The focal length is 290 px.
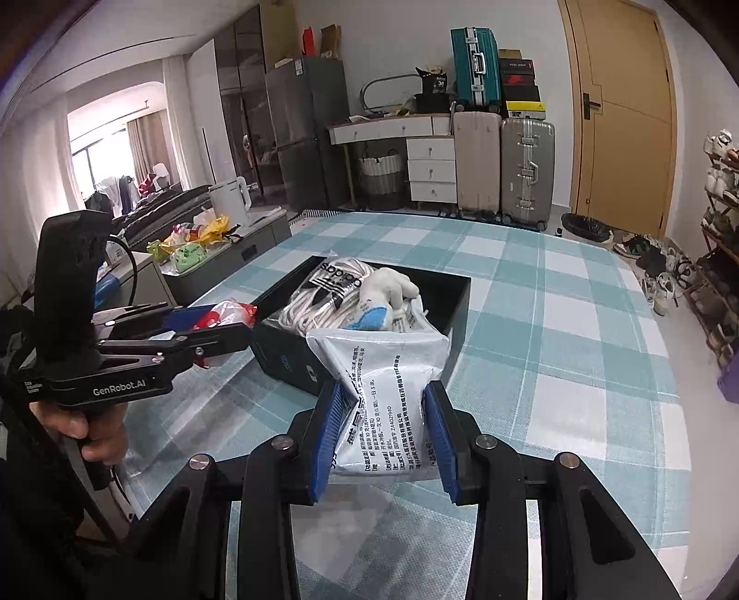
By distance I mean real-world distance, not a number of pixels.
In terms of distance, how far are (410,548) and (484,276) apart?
0.34 meters

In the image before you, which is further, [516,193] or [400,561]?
[516,193]

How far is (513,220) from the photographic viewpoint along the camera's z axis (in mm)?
1648

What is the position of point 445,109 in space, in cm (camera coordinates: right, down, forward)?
(41.0, -139.6, 146.8)

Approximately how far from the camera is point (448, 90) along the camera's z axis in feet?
4.57

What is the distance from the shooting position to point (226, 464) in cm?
7.2

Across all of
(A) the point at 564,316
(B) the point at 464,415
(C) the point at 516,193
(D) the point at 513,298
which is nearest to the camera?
(B) the point at 464,415

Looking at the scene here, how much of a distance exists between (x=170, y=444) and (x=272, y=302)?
182mm

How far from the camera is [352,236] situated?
0.54m

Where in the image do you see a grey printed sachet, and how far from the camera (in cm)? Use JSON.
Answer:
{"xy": [383, 393], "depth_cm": 11.8}

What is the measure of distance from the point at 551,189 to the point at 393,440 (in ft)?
6.12

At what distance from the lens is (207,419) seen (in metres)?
0.22

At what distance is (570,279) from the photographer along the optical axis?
35.4 centimetres

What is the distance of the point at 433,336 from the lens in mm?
139

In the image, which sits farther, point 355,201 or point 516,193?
point 355,201

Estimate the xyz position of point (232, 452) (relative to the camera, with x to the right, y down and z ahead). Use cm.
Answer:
(-12.9, 11.3, 19.8)

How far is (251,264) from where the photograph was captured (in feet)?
1.62
